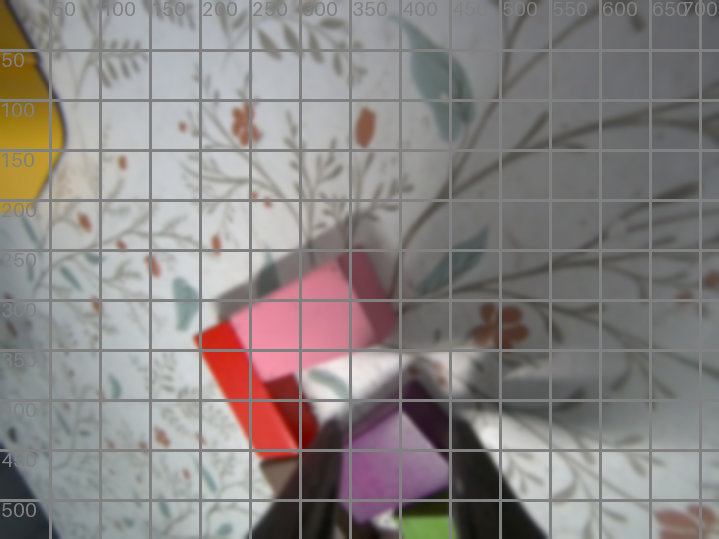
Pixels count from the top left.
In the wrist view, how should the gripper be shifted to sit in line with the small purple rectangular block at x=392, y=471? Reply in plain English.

Adjust 0.1 inches left and 0.8 inches down.

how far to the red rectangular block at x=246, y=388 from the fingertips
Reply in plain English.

Estimated at 2.8 inches.

